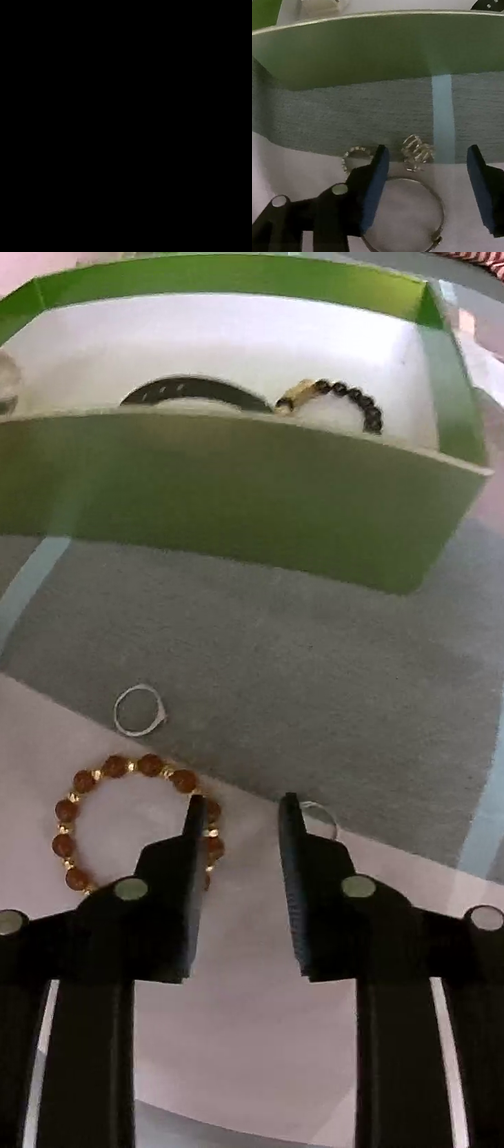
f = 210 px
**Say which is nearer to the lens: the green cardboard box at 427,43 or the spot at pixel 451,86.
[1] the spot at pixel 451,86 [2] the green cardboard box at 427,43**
[2] the green cardboard box at 427,43

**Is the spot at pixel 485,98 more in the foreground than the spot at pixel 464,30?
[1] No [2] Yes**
[1] No

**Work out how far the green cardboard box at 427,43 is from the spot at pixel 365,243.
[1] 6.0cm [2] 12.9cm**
[2] 12.9cm

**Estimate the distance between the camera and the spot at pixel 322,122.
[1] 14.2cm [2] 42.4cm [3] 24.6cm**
[1] 14.2cm

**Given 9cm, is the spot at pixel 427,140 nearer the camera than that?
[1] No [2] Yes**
[1] No

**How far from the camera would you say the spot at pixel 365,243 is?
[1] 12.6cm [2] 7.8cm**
[1] 12.6cm

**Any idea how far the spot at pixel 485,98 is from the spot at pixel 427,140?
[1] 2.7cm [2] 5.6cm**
[2] 5.6cm

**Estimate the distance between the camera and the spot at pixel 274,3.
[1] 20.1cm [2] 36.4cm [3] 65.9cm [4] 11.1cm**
[4] 11.1cm

